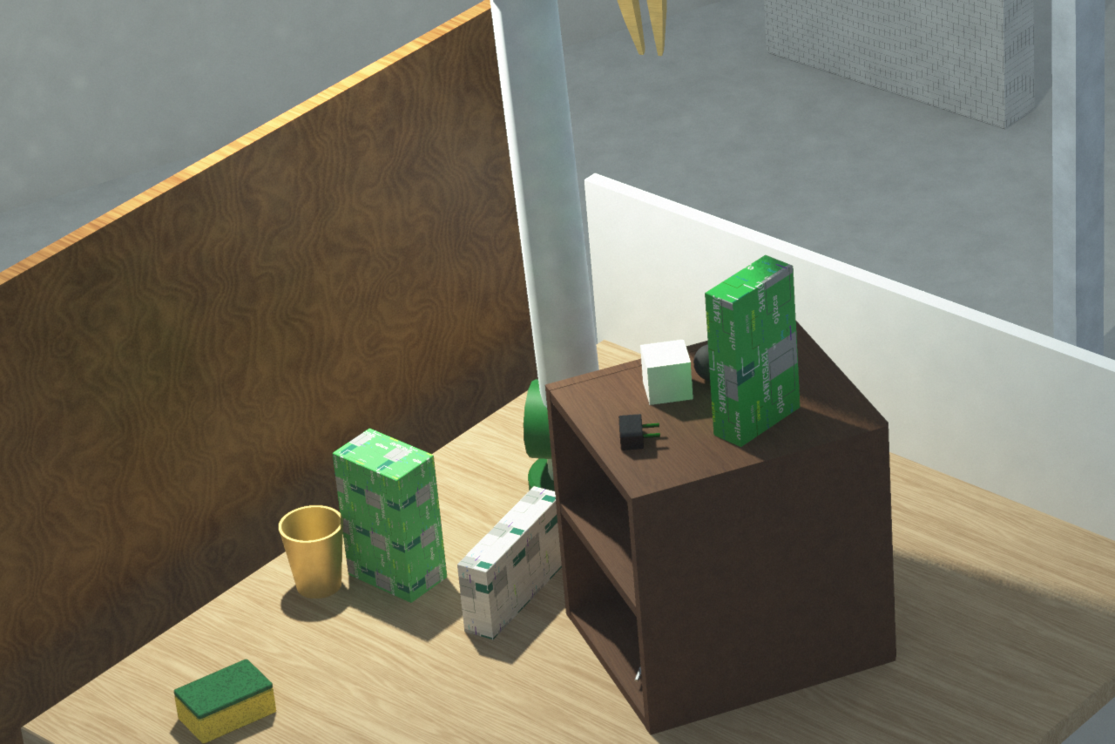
Q1. What's the z-distance of the block near 666,372 from the camera?
A1. roughly 3.88 m

Q2. How far is the block near 666,372 located from the box near 510,564?
A2. roughly 0.33 m

Q3. depth from camera for the plug near 634,431
A3. roughly 3.81 m

Q4. Could you figure out which of the sponge near 225,700 and the spot at 1022,324 is farther away?
A4. the spot at 1022,324

Q5. What is the distance between the camera and the spot at 567,321?
A5. roughly 4.12 m

Q6. does the spot at 896,657 exceed 9.4 m in distance from the camera
Reply YES or NO.
A6. NO

